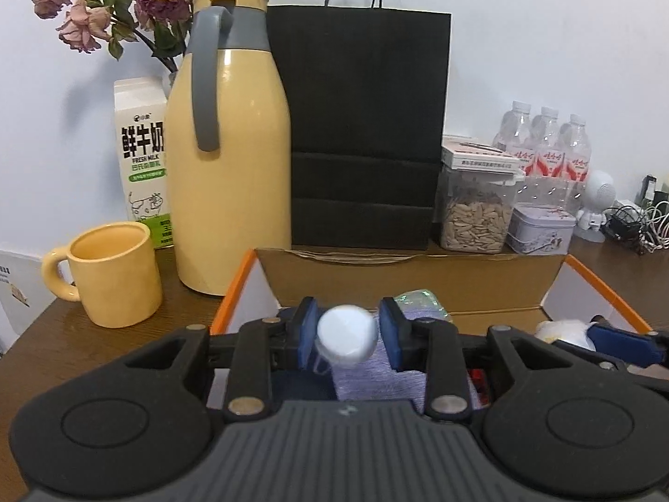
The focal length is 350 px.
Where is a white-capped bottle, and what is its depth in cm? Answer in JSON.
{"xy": [347, 337], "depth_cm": 12.9}
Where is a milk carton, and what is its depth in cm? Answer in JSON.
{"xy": [142, 159], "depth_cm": 38.0}
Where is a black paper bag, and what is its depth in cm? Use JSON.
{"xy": [364, 122], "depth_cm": 43.4}
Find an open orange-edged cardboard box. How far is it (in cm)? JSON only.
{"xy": [410, 280], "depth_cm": 32.1}
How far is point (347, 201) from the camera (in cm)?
46.7
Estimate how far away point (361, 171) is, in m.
0.454
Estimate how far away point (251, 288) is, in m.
0.271
